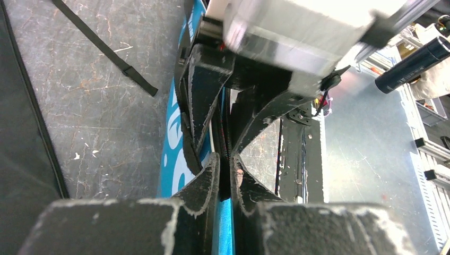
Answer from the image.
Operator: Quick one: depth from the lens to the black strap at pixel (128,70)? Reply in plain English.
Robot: The black strap at pixel (128,70) lies at roughly 450 millimetres from the camera.
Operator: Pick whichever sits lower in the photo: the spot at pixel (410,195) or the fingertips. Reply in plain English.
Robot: In the photo, the spot at pixel (410,195) appears lower than the fingertips.
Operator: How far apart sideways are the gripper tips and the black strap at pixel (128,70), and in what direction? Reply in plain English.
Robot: Taken left-right from the claw, the black strap at pixel (128,70) is located 193 millimetres to the left.
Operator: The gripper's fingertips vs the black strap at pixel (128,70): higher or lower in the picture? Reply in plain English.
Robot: In the picture, the gripper's fingertips appear lower than the black strap at pixel (128,70).
